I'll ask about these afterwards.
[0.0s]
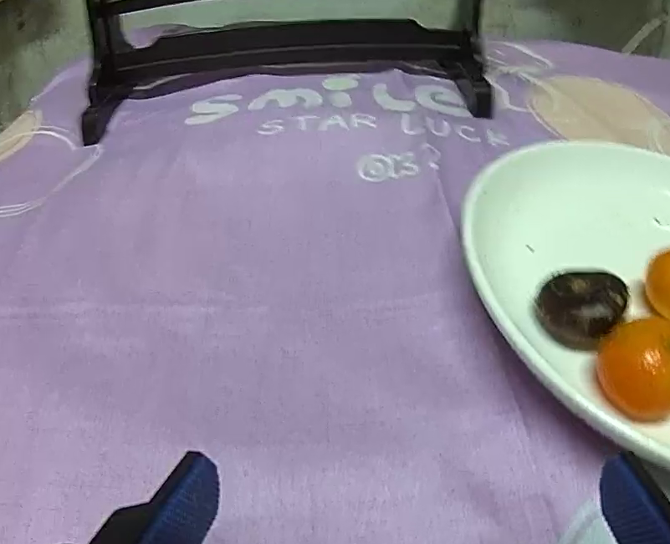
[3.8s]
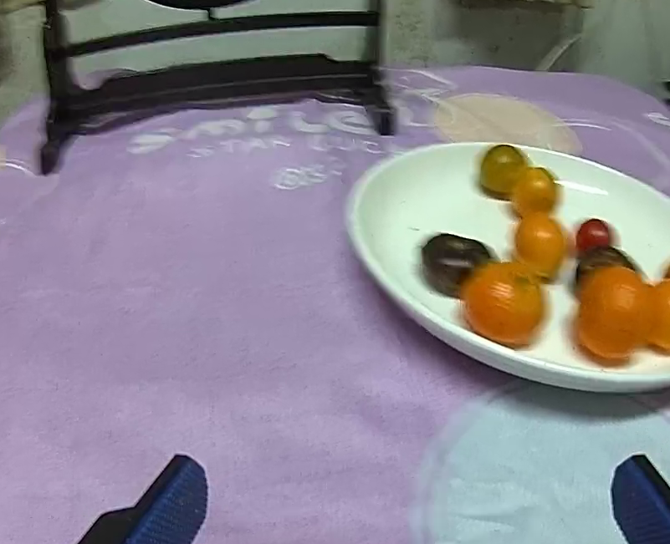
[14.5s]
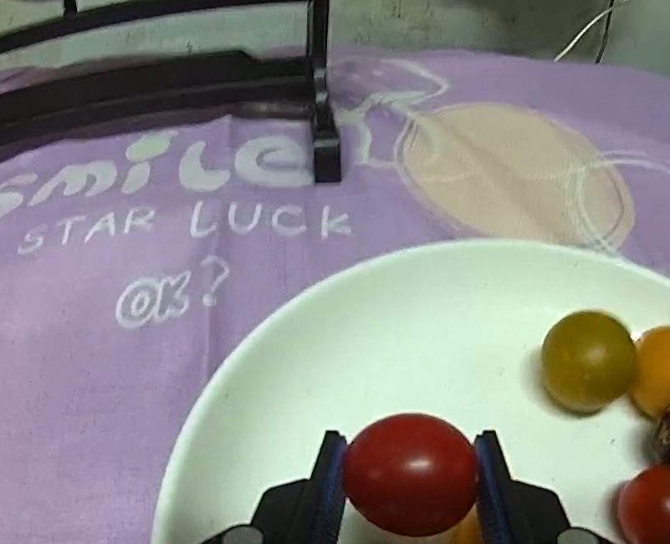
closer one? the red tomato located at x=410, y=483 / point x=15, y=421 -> red tomato located at x=410, y=483
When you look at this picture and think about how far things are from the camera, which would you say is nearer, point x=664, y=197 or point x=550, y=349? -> point x=550, y=349
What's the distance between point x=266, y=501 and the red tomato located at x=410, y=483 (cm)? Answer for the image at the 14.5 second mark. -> 3.0
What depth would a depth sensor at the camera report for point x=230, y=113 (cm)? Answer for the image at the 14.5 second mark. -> 36.4
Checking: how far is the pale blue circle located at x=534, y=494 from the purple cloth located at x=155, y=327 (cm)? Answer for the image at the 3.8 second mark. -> 20.4
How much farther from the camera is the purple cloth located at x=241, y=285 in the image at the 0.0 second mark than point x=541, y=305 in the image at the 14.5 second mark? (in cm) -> 4.6
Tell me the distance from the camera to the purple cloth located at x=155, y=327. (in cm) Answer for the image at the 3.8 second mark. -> 26.5
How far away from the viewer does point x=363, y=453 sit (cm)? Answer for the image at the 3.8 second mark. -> 20.5
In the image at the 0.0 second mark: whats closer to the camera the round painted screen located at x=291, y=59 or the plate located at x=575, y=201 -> plate
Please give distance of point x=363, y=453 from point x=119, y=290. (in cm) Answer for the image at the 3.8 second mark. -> 17.7
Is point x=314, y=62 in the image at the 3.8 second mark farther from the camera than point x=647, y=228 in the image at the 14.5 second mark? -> yes
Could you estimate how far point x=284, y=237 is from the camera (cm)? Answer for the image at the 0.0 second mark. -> 28.3
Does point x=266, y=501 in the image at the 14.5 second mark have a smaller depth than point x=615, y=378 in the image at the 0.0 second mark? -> yes
